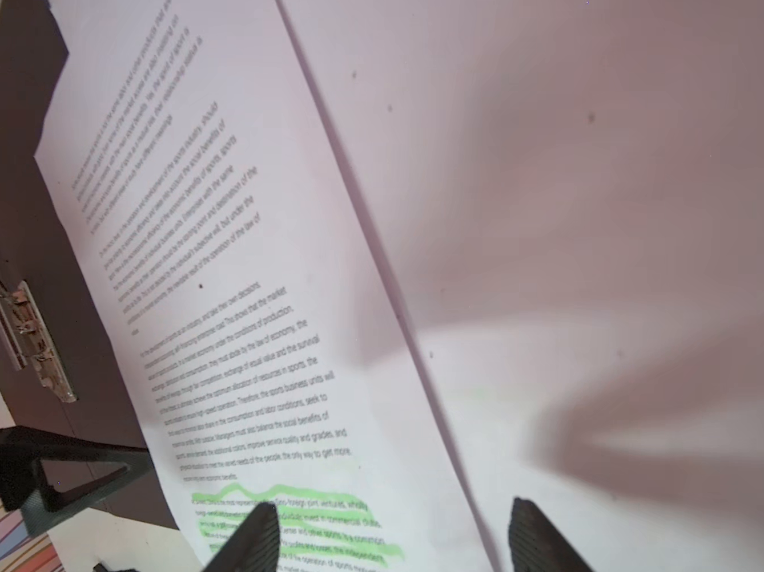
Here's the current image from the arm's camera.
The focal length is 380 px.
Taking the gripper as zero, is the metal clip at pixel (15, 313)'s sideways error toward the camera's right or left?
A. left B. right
A. left
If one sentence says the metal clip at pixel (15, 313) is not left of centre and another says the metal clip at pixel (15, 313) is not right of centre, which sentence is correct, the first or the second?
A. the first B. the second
B. the second
